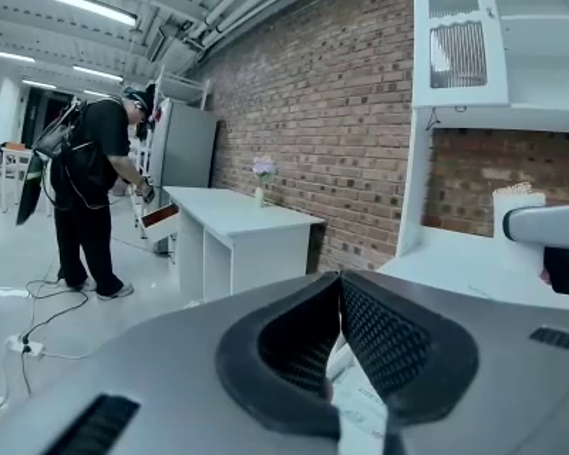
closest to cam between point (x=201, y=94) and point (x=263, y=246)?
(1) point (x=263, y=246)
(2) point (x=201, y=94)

(1) point (x=263, y=246)

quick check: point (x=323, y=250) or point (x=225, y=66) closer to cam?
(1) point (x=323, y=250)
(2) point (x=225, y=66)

(1) point (x=323, y=250)

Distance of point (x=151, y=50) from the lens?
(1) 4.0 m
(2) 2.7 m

(2) 2.7 m

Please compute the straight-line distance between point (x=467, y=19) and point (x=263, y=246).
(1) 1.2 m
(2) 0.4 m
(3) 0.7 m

(1) 1.2 m

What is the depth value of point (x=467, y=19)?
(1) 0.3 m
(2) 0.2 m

(1) 0.3 m

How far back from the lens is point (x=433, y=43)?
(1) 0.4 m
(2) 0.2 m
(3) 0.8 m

(1) 0.4 m

